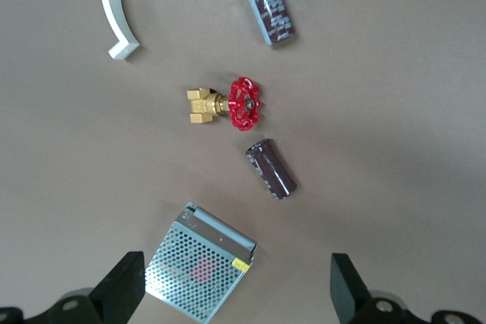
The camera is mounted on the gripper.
Work out how far left or right the brown electrolytic capacitor at column 260, row 155 is from the claw. I need it in cm.
1.4 to the right
Give the vertical distance between the gripper's pointing direction and the brown electrolytic capacitor at column 260, row 155 in the hand-mounted camera view. I need it in cm.
4.3 up
